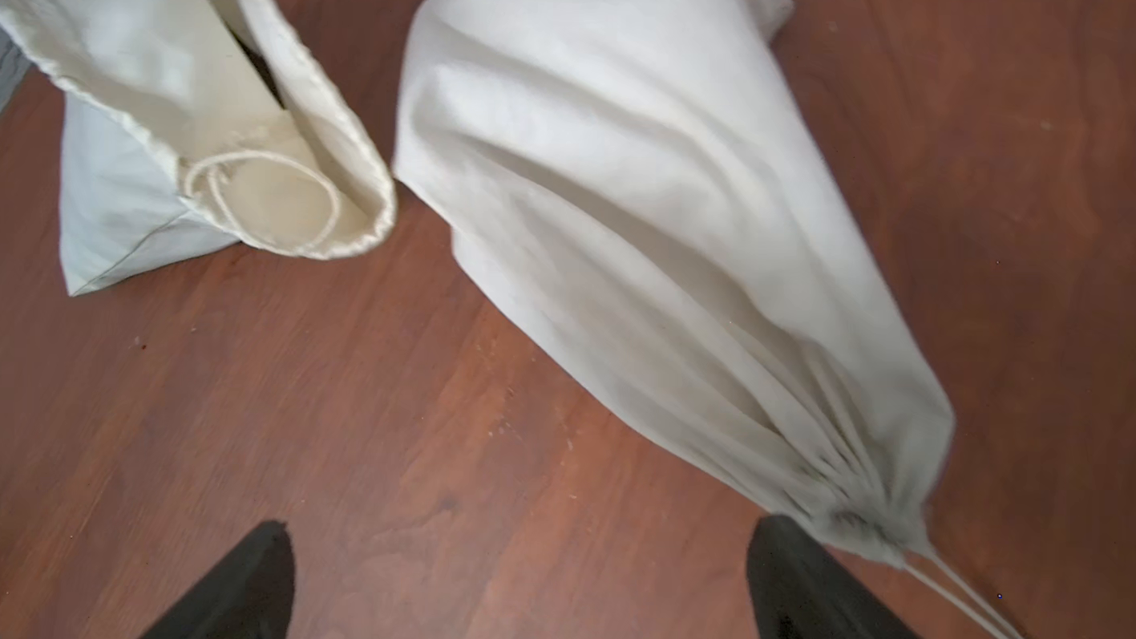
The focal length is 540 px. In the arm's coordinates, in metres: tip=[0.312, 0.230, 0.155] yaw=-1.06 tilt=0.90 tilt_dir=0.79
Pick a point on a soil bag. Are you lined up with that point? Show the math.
Soil bag: pixel (617, 145)
Spot straight below the gripper: (642, 513)
Gap right in the image ≈ 0.011 m (measured parallel to the ground, though from here the point appears left of the landing spot)
Gap up in the image ≈ 0.110 m
Image right, in the arm's axes = (cos(yaw), sin(yaw)) = (cos(-1.06), sin(-1.06)) = (0.489, -0.872)
Image up, in the arm's axes = (-sin(yaw), cos(yaw)) = (0.872, 0.489)
Move = gap right × image right + gap up × image up = 0.011 × (0.489, -0.872) + 0.110 × (0.872, 0.489) = (0.101, 0.044) m
Target = tip + move = (0.312, 0.230) + (0.101, 0.044) = (0.413, 0.274) m
Distance to move = √(0.101² + 0.044²) = 0.110 m
Lined up (within 0.02 m)? 0.110 ≥ 0.02, so no
